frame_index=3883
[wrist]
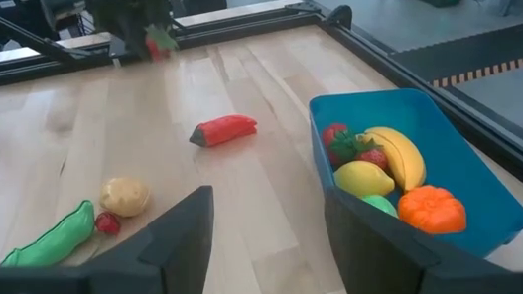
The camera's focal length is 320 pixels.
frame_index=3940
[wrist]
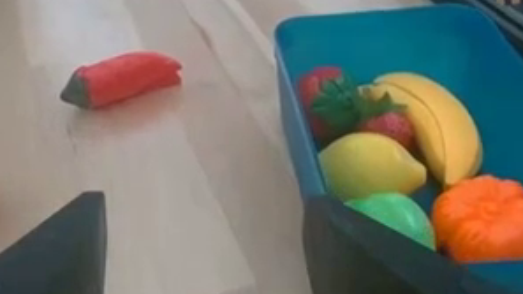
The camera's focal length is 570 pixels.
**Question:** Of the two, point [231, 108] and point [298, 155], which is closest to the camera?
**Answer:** point [298, 155]

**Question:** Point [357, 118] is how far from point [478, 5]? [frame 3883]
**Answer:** approx. 333.5 centimetres

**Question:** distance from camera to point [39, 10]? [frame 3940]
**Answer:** approx. 49.2 centimetres

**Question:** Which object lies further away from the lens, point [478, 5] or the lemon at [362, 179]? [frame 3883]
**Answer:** point [478, 5]

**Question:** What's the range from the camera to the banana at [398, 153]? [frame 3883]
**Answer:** approx. 33.8 centimetres

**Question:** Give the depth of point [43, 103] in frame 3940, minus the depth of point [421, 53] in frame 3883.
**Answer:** -189.3 centimetres

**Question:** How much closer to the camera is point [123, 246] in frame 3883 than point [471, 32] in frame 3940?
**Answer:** 30.9 centimetres

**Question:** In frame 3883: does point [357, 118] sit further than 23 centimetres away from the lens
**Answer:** yep

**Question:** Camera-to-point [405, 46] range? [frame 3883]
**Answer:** approx. 241.7 centimetres

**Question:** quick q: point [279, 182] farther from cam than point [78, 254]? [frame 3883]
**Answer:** yep

